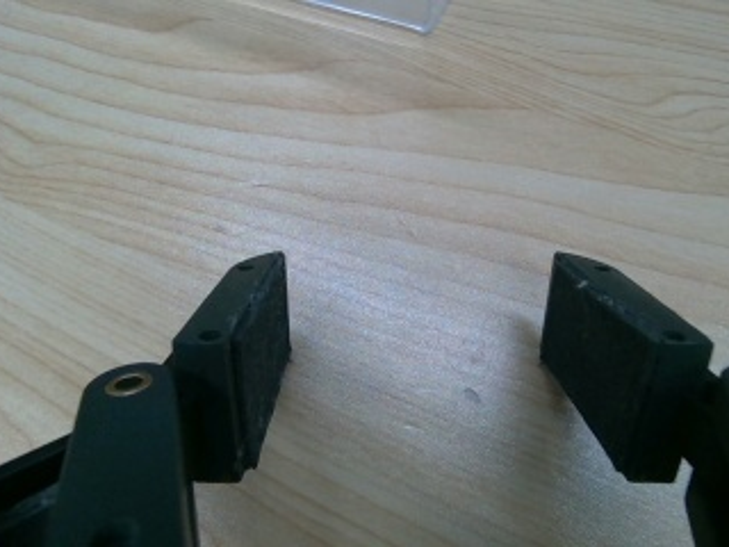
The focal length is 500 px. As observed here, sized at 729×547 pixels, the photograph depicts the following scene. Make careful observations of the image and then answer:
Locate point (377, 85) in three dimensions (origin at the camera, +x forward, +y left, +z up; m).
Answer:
(0.151, -0.004, 0.057)

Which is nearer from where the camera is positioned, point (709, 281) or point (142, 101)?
point (709, 281)

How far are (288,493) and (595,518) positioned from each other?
0.195ft

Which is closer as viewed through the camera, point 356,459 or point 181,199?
point 356,459

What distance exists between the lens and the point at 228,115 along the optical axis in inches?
5.78

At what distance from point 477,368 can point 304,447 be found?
1.60 inches

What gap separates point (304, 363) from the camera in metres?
0.11

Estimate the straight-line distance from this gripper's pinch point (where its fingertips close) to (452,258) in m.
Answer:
0.02

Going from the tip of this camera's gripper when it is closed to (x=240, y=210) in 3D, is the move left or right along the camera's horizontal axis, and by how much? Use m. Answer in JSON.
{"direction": "left", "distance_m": 0.044}

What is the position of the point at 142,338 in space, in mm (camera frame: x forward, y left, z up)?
(114, 51, -15)

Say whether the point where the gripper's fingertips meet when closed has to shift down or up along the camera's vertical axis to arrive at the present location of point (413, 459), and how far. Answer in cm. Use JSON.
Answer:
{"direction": "down", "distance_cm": 3.1}

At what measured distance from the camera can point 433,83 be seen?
151mm

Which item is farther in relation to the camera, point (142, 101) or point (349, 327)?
point (142, 101)

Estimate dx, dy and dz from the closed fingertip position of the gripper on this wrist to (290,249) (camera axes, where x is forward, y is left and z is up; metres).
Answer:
(0.012, 0.030, 0.012)

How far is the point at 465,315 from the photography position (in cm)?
11.4

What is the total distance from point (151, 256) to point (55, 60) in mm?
87

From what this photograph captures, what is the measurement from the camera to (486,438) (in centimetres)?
10.1

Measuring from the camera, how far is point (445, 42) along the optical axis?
16.0 cm

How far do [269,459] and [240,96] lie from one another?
0.345ft

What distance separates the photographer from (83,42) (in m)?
0.17

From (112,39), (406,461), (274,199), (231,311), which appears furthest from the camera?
(112,39)

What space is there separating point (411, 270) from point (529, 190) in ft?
0.13

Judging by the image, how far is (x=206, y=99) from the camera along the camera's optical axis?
5.91 inches

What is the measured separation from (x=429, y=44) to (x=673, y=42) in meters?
0.08

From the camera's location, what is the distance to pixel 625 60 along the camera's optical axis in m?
0.15

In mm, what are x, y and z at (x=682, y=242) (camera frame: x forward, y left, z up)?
(122, -80, 8)

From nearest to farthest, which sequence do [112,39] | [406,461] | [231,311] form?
[231,311]
[406,461]
[112,39]
